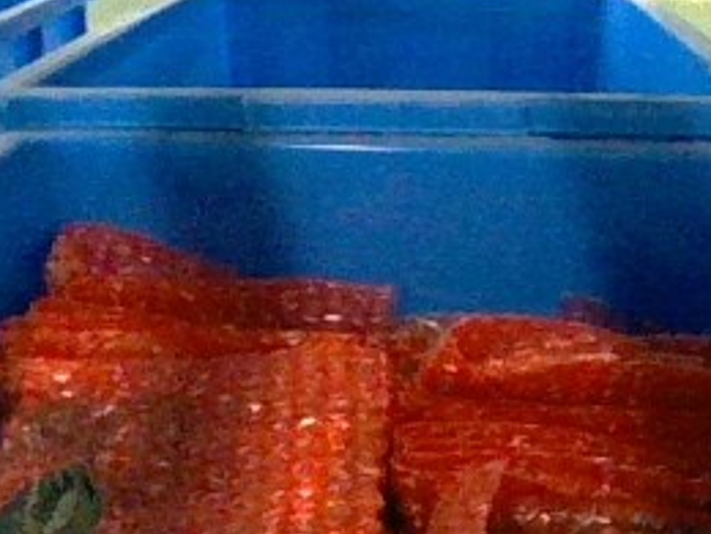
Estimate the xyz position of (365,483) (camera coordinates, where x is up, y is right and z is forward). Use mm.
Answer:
(-66, 3, 337)

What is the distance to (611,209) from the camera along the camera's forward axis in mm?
457

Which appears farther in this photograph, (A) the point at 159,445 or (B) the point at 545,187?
(B) the point at 545,187

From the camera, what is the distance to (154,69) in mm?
700

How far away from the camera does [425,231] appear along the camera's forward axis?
0.466m

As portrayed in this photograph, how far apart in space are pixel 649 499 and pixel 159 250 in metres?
0.209

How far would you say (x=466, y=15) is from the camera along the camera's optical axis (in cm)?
89.1

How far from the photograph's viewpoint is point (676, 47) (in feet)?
2.051

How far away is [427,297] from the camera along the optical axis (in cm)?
47.5

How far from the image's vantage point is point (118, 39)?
64.7 cm

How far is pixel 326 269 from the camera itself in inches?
18.63

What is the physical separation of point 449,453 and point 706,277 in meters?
0.165

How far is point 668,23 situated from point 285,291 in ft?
1.192

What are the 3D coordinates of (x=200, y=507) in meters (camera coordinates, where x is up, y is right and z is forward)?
(-0.073, -0.046, 0.335)

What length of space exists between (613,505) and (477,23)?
23.83 inches

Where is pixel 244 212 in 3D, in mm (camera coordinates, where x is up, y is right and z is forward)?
(23, -46, 467)

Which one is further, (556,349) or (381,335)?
(381,335)

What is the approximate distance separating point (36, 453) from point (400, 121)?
0.201m

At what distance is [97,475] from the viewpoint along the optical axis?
354mm

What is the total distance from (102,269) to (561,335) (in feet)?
0.589
